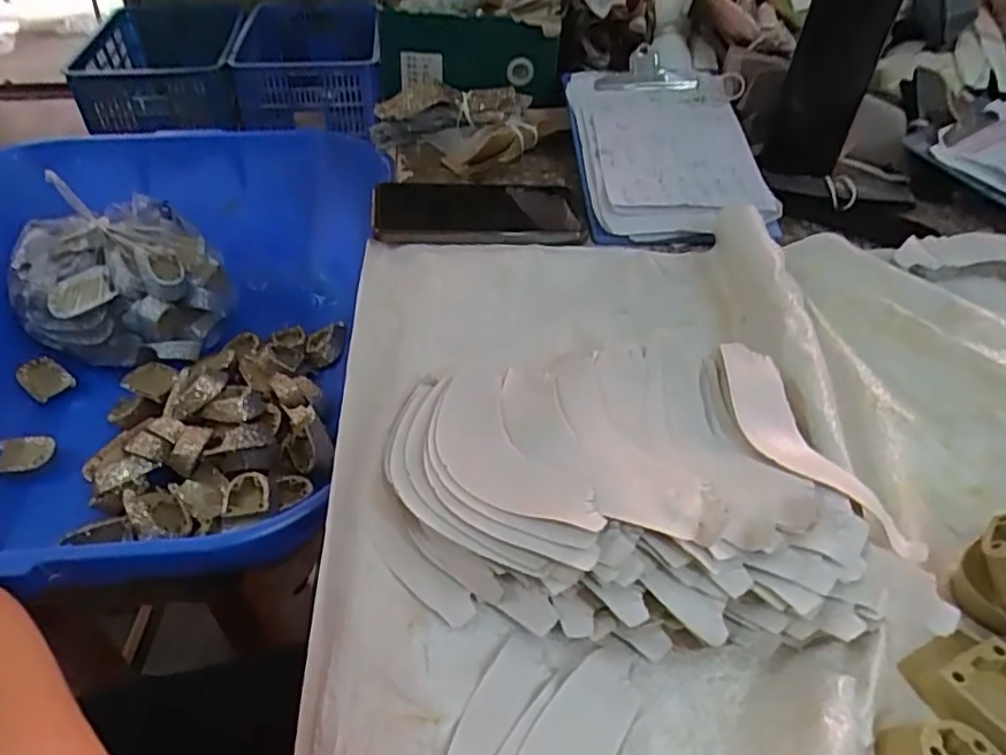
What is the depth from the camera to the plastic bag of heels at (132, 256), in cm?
73.4
